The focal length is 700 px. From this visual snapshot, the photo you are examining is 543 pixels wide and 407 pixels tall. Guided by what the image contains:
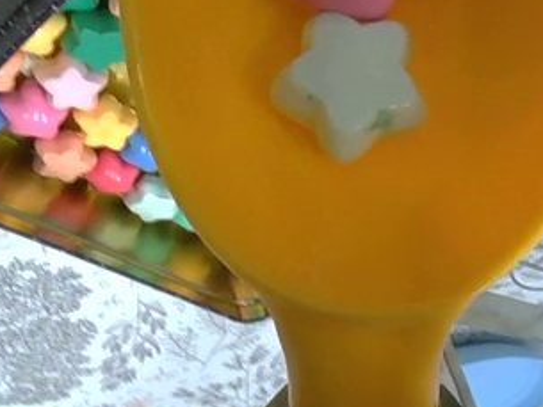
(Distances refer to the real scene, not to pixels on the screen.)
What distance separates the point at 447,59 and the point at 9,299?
347 millimetres

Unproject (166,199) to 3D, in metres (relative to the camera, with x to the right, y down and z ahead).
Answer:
(-0.045, -0.001, 0.320)

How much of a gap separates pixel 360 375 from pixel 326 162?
0.03 meters

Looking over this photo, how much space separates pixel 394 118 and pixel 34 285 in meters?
0.33

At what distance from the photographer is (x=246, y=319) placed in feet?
1.12

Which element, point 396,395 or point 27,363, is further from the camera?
point 27,363

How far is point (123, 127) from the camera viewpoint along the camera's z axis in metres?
0.29

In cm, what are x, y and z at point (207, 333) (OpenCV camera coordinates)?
(-4.0, 8.3, 44.7)

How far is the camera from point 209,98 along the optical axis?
9.1 cm

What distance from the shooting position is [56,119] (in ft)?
0.93

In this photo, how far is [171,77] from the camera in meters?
0.09

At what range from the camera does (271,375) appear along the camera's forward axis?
19.98 inches

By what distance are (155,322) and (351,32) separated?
0.36m

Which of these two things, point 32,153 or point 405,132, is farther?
point 32,153

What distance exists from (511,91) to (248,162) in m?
0.03

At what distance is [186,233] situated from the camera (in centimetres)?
35.6

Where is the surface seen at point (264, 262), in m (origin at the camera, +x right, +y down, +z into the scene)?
(-0.001, 0.008, 0.092)

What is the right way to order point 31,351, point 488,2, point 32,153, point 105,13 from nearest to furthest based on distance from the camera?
1. point 488,2
2. point 105,13
3. point 32,153
4. point 31,351

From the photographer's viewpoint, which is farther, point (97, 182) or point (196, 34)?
point (97, 182)

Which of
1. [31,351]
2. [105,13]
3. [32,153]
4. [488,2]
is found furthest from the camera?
[31,351]

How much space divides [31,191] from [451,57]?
24.3cm

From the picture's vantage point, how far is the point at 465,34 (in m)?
0.09

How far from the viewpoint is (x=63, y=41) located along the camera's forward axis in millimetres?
260
